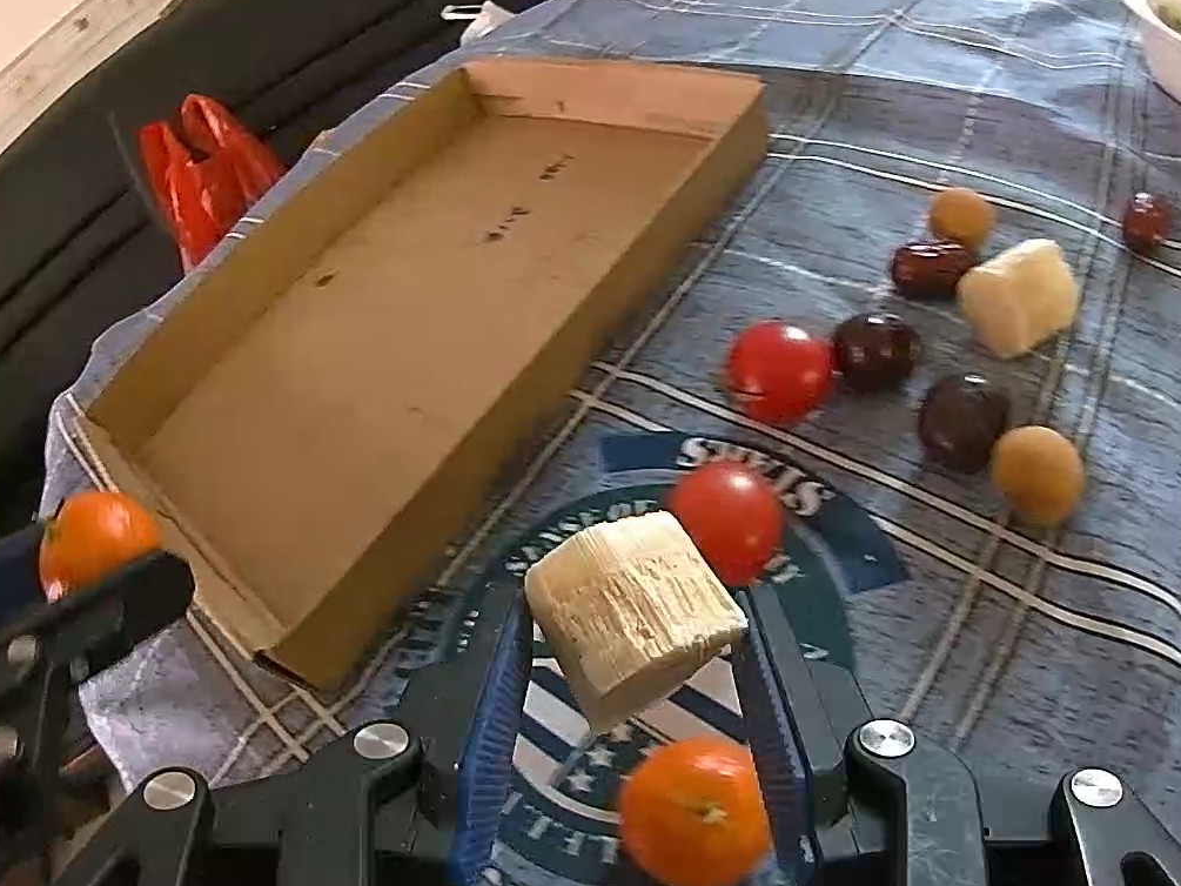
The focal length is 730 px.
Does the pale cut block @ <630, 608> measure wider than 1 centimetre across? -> Yes
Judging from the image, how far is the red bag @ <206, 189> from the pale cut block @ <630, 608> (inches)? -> Around 44.0 inches, point to point.
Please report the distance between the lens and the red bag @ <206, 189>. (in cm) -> I'd say 93.7 centimetres.
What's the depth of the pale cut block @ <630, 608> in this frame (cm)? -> 10.5 centimetres from the camera.
